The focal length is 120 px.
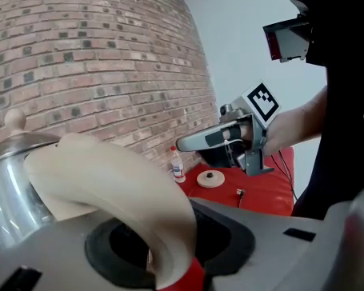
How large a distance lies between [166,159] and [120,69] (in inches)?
21.09

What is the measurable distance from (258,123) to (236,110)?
0.044 m

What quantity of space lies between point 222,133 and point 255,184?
0.527 metres

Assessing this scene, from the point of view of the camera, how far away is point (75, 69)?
0.305m

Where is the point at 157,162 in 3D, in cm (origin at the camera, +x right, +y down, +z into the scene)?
(-13.3, 9.4, 64.2)

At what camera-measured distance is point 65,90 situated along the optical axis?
0.293m

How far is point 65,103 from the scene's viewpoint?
301 millimetres

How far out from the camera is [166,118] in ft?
2.223

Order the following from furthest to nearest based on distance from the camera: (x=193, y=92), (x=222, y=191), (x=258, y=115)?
(x=193, y=92)
(x=222, y=191)
(x=258, y=115)

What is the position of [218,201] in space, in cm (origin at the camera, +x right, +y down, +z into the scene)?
(16.8, 25.7, 52.7)

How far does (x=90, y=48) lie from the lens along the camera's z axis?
1.078ft

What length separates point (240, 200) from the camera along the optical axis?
0.497 meters

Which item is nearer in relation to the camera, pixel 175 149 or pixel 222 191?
pixel 222 191

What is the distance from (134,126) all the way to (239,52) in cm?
103.9

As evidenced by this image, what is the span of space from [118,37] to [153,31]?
0.263 m

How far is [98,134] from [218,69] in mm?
1126

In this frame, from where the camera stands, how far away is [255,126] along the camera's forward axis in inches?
6.67

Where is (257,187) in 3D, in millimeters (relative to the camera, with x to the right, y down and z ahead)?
(373, 205, 540)

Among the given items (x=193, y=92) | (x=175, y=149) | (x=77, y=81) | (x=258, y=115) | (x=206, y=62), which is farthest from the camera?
(x=206, y=62)

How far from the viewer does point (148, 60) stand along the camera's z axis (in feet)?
1.813

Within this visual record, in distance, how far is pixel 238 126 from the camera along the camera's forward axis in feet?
0.615

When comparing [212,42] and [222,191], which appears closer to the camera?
[222,191]
